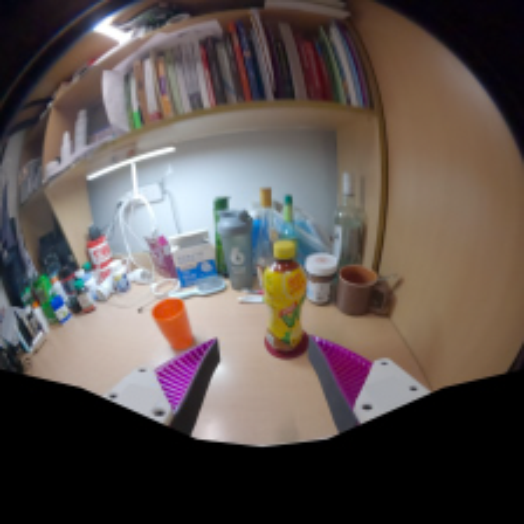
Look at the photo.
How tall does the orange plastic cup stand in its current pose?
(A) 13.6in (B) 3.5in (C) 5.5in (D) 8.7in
(B) 3.5in
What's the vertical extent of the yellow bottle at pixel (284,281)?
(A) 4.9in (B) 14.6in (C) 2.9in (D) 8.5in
(D) 8.5in
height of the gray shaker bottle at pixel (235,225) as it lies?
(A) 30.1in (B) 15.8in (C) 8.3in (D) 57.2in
(C) 8.3in
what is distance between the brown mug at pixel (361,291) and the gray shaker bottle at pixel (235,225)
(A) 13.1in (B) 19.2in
(A) 13.1in
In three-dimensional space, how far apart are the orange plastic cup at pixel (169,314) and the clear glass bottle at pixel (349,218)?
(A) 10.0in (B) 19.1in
(B) 19.1in
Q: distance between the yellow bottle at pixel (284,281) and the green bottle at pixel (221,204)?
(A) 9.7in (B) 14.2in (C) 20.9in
(B) 14.2in
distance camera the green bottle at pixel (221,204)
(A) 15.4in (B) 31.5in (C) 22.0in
(C) 22.0in
